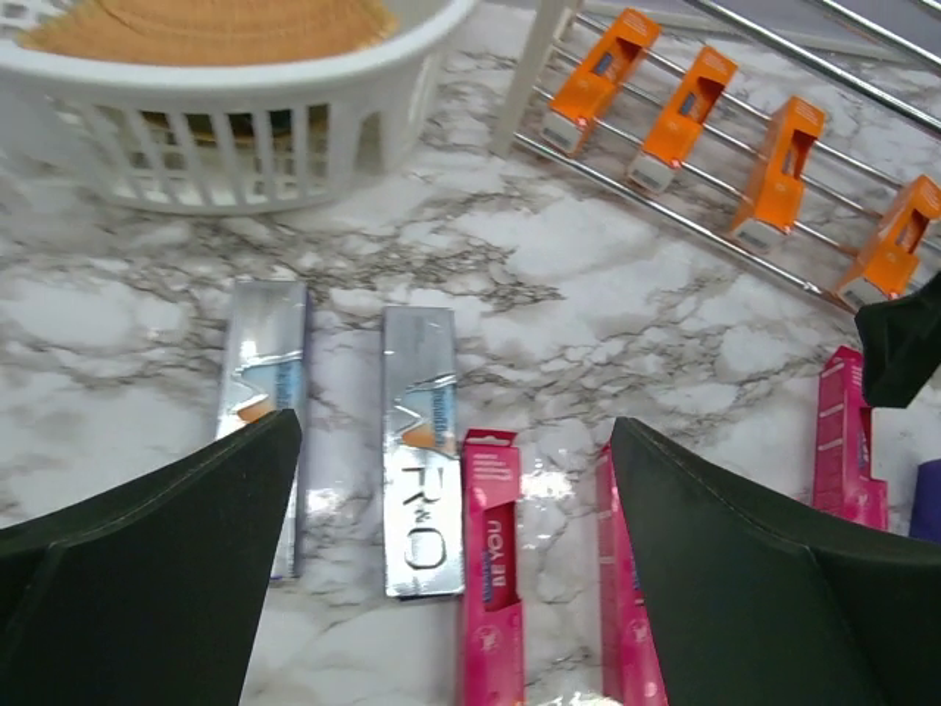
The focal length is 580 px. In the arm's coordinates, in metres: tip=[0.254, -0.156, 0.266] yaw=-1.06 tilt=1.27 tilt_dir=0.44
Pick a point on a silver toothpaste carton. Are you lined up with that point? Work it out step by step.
Silver toothpaste carton: at (422, 514)
Spot straight below the gripper: (385, 523)
Gap right in the image: about 0.022 m
Gap up in the image: about 0.006 m
Image right, in the arm's axes = (cos(yaw), sin(yaw)) = (cos(-1.06), sin(-1.06)) = (0.489, -0.872)
Image up, in the arm's axes = (-sin(yaw), cos(yaw)) = (0.872, 0.489)
Move = gap right * image right + gap up * image up = 0.022 * (0.489, -0.872) + 0.006 * (0.872, 0.489) = (0.016, -0.016) m
New position = tip + move = (0.254, -0.156) + (0.016, -0.016) = (0.270, -0.172) m
Length of the move = sqrt(0.016^2 + (-0.016)^2) = 0.023 m
Lined up (within 0.02 m)? 0.023 >= 0.02, so no
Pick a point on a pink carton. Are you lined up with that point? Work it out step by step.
Pink carton: at (491, 669)
Spot straight below the gripper: (385, 523)
Gap right in the image: about 0.065 m
Gap up in the image: about -0.080 m
Image right, in the arm's axes = (cos(yaw), sin(yaw)) = (cos(-1.06), sin(-1.06)) = (0.489, -0.872)
Image up, in the arm's axes = (-sin(yaw), cos(yaw)) = (0.872, 0.489)
Move = gap right * image right + gap up * image up = 0.065 * (0.489, -0.872) + (-0.080) * (0.872, 0.489) = (-0.038, -0.096) m
New position = tip + move = (0.254, -0.156) + (-0.038, -0.096) = (0.216, -0.252) m
Length of the move = sqrt((-0.038)^2 + (-0.096)^2) = 0.103 m
Lined up (within 0.02 m)? 0.103 >= 0.02, so no
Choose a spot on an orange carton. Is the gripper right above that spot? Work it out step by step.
Orange carton: at (582, 102)
Spot straight below the gripper: (385, 523)
Gap right in the image: about 0.137 m
Gap up in the image: about 0.328 m
Image right, in the arm's axes = (cos(yaw), sin(yaw)) = (cos(-1.06), sin(-1.06)) = (0.489, -0.872)
Image up, in the arm's axes = (-sin(yaw), cos(yaw)) = (0.872, 0.489)
Move = gap right * image right + gap up * image up = 0.137 * (0.489, -0.872) + 0.328 * (0.872, 0.489) = (0.353, 0.041) m
New position = tip + move = (0.254, -0.156) + (0.353, 0.041) = (0.607, -0.115) m
Length of the move = sqrt(0.353^2 + 0.041^2) = 0.355 m
Lined up (within 0.02 m)? 0.355 >= 0.02, so no
